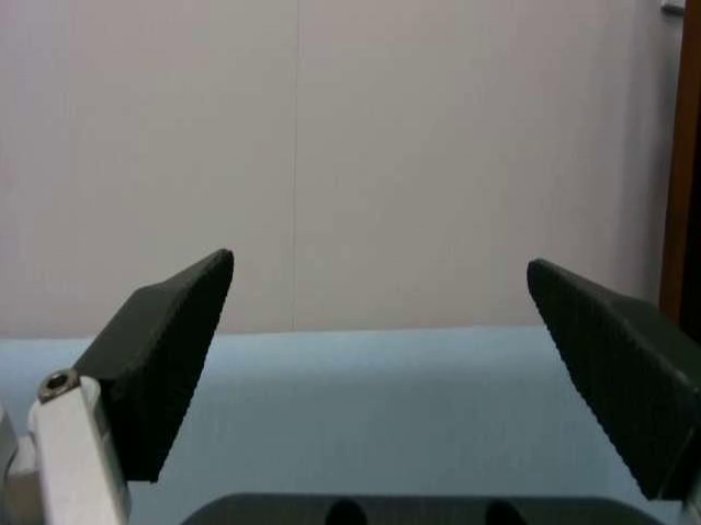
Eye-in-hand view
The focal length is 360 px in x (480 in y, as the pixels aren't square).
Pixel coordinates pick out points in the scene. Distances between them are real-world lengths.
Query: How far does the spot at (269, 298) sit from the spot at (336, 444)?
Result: 22.5 centimeters
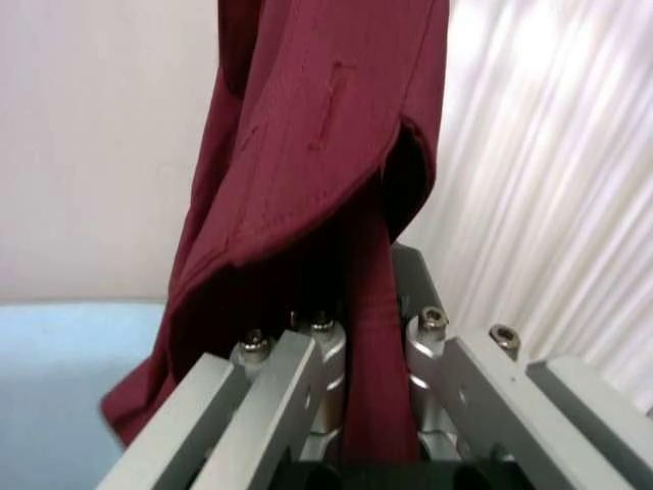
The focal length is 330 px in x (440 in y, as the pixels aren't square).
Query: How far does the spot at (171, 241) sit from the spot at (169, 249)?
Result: 1.6 centimeters
